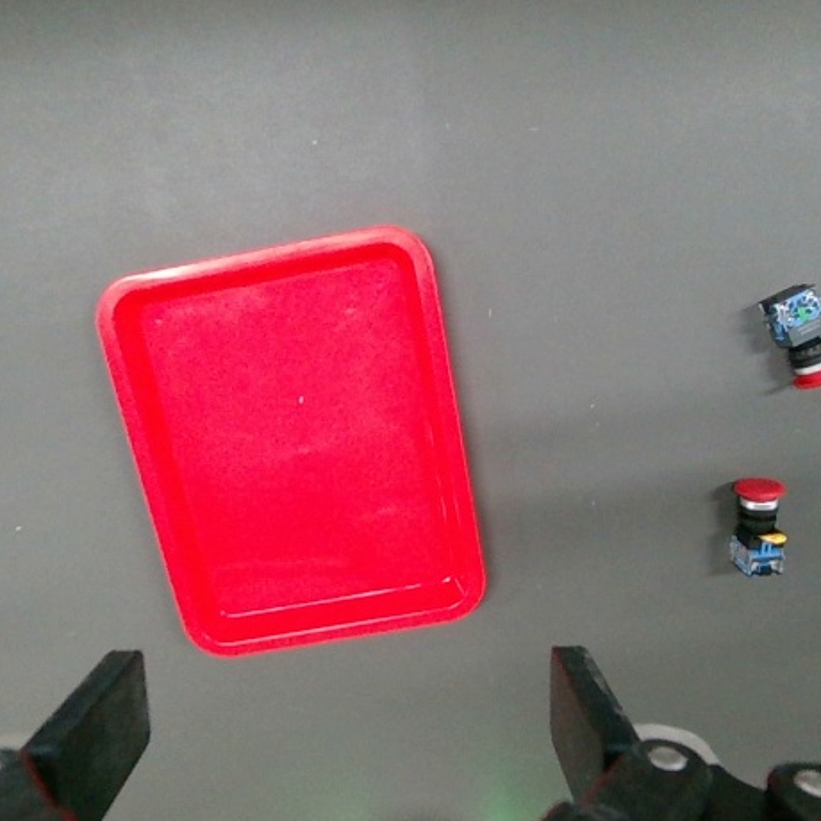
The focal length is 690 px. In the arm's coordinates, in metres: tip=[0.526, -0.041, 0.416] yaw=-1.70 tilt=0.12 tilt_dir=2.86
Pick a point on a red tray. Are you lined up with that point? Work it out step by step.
Red tray: pixel (284, 381)
Spot straight below the gripper: (391, 401)
Error right in the image ≈ -0.089 m
Error up in the image ≈ 0.018 m
Image right, in the arm's axes = (cos(yaw), sin(yaw)) = (cos(-1.70), sin(-1.70)) = (-0.129, -0.992)
Image up, in the arm's axes = (-sin(yaw), cos(yaw)) = (0.992, -0.129)
Move = error right × image right + error up × image up = -0.089 × (-0.129, -0.992) + 0.018 × (0.992, -0.129) = (0.029, 0.086) m
Target = tip + move = (0.526, -0.041) + (0.029, 0.086) = (0.555, 0.045) m
Distance to move = √(0.029² + 0.086²) = 0.091 m
Lined up (within 0.02 m)? 0.091 ≥ 0.02, so no
